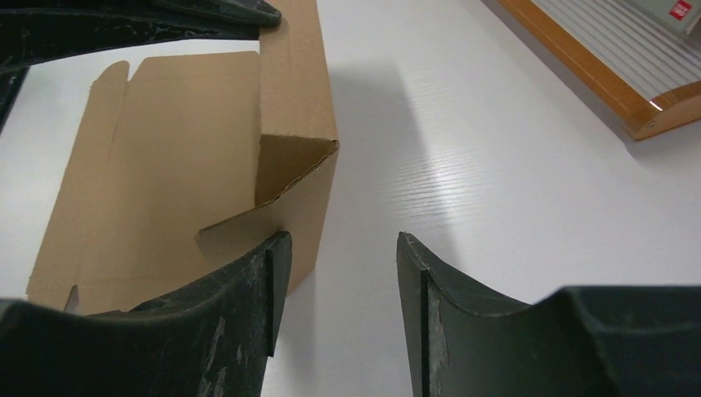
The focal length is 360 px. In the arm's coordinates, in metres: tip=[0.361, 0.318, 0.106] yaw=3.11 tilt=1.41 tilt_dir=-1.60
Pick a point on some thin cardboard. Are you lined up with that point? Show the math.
Thin cardboard: at (200, 169)
Where the gripper would land, going straight down: (355, 302)
Gap right in the picture: about -0.128 m
Gap up in the picture: about 0.109 m
Picture right, in the arm's axes = (cos(yaw), sin(yaw)) = (cos(3.11), sin(3.11)) = (-1.000, 0.032)
Picture up, in the arm's axes = (-sin(yaw), cos(yaw)) = (-0.032, -1.000)
Move = gap right * picture right + gap up * picture up = -0.128 * (-1.000, 0.032) + 0.109 * (-0.032, -1.000) = (0.125, -0.113) m
Goal = tip + move = (0.361, 0.318) + (0.125, -0.113) = (0.486, 0.205) m
Distance to move = sqrt(0.125^2 + (-0.113)^2) = 0.169 m
Lined up (within 0.02 m)? 0.169 >= 0.02, so no
